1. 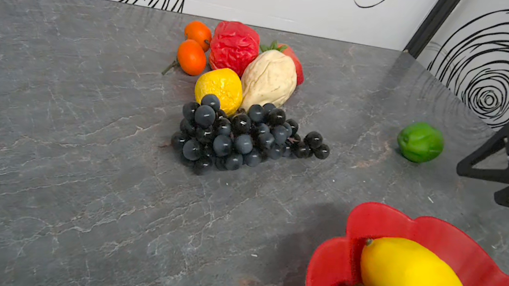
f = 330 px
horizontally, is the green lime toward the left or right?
right

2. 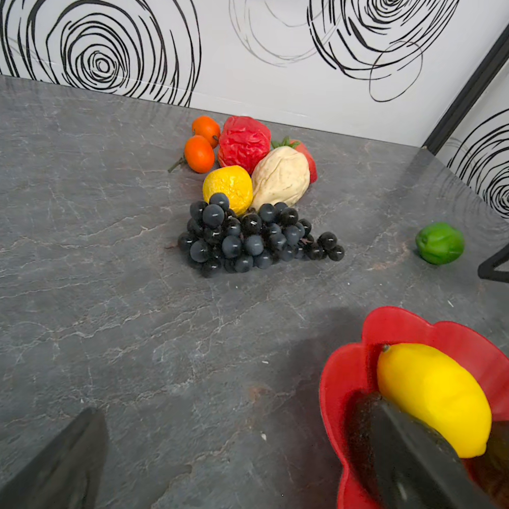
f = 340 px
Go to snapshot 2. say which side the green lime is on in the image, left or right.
right

